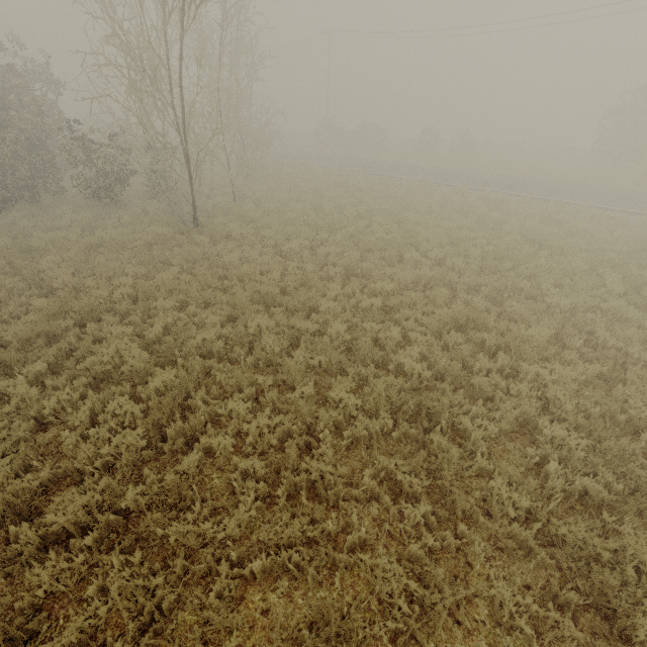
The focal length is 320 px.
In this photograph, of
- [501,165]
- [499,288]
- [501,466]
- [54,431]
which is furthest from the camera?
[501,165]

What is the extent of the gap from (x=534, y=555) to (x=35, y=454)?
7.14m

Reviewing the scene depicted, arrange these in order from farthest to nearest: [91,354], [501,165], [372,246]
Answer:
1. [501,165]
2. [372,246]
3. [91,354]

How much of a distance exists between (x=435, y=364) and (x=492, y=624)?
4.20m

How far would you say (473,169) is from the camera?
28156 millimetres

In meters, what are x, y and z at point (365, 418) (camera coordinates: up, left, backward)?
(-1.55, -0.69, -5.32)

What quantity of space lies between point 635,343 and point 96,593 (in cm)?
1021

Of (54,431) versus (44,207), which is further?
(44,207)

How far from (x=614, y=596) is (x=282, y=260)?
33.7 ft

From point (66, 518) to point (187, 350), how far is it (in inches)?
140

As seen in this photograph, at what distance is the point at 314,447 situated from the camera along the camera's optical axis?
514cm

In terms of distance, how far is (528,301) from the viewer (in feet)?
29.2

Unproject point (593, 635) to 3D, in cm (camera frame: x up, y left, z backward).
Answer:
(-332, -288, -345)

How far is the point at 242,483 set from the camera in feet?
14.3

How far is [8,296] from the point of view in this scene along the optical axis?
8594 mm

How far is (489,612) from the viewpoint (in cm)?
357

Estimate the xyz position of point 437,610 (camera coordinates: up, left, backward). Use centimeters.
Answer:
(-292, -116, -330)

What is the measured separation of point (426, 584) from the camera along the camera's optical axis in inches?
150

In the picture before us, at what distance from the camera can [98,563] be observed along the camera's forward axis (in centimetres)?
387

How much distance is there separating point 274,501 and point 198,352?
383cm

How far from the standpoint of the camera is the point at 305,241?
12023 millimetres

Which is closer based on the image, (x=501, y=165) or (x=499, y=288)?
(x=499, y=288)

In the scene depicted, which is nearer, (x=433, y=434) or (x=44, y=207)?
(x=433, y=434)
